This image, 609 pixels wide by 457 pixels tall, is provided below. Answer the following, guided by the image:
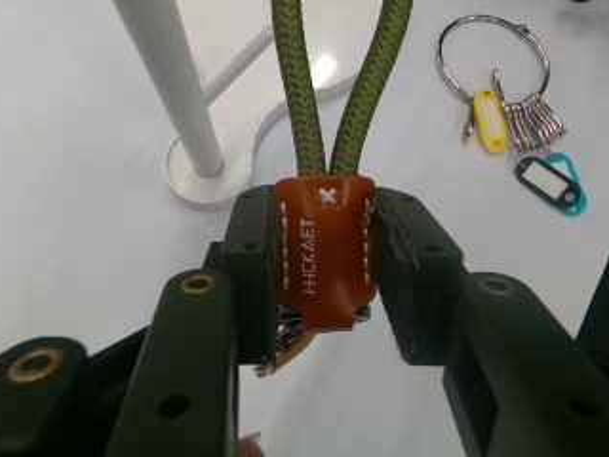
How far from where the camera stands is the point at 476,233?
0.943ft

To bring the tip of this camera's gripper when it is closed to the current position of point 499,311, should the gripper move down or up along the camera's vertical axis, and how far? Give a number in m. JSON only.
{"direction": "down", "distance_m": 0.018}

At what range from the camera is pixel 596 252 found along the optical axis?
290mm

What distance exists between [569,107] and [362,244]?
1.010 ft

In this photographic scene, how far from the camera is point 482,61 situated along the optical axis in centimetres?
32.3

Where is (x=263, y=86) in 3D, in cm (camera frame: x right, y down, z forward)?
(-2.9, -10.0, 29.1)

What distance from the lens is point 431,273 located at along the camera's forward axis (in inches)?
2.99

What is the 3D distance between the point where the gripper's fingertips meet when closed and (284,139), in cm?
19.6

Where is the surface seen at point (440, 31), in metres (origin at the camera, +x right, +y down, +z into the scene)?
(0.108, -0.156, 0.328)

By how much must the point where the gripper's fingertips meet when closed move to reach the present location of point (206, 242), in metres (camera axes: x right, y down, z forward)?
(-0.068, 0.014, 0.163)

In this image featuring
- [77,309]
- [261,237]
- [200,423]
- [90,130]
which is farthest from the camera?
[90,130]

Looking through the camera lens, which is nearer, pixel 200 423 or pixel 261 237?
pixel 200 423

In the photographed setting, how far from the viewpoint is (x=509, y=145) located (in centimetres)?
30.6

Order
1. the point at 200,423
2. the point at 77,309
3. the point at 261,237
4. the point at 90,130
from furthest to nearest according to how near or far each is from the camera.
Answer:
the point at 90,130
the point at 77,309
the point at 261,237
the point at 200,423

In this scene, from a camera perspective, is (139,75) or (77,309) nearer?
(77,309)

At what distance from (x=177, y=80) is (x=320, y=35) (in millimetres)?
168

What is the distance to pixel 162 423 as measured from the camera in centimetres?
4.8

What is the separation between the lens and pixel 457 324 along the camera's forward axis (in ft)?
0.252

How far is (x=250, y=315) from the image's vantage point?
3.07 inches

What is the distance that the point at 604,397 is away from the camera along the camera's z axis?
2.05 inches

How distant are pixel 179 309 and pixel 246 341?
0.057 feet

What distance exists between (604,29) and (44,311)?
0.469 m

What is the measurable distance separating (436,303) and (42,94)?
318 millimetres

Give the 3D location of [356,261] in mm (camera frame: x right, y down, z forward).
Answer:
(12, 8, 96)

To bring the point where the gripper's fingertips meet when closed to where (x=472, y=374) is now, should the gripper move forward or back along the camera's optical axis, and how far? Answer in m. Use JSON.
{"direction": "back", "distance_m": 0.035}

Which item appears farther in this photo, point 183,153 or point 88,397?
point 183,153

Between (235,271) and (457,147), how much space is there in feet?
0.875
